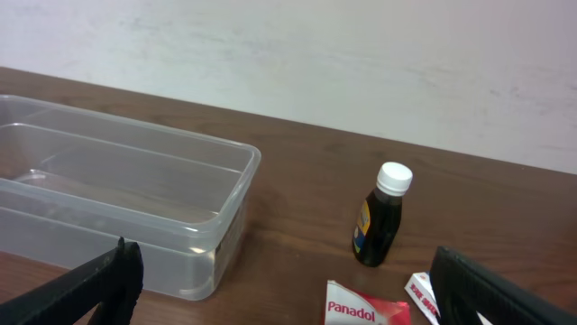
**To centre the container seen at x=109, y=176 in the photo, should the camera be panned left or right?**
left

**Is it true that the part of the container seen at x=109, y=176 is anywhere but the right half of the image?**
yes

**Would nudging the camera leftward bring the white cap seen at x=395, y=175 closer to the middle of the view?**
no

